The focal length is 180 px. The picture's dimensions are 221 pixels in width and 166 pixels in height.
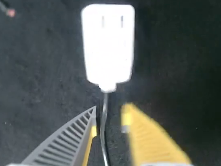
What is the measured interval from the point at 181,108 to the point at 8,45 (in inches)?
5.95

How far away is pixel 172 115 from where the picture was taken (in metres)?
0.162

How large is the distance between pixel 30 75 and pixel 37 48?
0.025 m

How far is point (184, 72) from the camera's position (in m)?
0.148

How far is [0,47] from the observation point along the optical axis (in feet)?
0.477

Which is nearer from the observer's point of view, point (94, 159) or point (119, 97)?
point (119, 97)

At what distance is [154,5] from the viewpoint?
0.431ft

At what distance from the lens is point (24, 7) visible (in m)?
0.134

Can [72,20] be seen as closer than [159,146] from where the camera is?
No

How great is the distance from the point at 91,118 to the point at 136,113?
1.30 inches

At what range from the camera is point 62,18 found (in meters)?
0.136

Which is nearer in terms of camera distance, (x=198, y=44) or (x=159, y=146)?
(x=159, y=146)

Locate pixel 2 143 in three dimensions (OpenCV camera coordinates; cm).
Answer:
(-10.6, 5.9, 17.9)

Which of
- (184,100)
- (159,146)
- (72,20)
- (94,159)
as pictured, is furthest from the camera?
(94,159)

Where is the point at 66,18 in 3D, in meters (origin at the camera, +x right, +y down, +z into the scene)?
(-0.033, -0.047, 0.136)

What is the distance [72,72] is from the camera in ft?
0.495

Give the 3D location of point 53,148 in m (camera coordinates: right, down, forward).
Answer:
(-0.027, 0.032, 0.088)

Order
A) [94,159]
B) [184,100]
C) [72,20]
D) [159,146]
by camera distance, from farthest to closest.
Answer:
1. [94,159]
2. [184,100]
3. [72,20]
4. [159,146]

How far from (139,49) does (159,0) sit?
36 mm

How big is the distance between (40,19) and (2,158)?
0.476 ft

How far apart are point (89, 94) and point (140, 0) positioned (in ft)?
0.272

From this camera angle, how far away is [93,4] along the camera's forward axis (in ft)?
0.434

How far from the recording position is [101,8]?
106mm
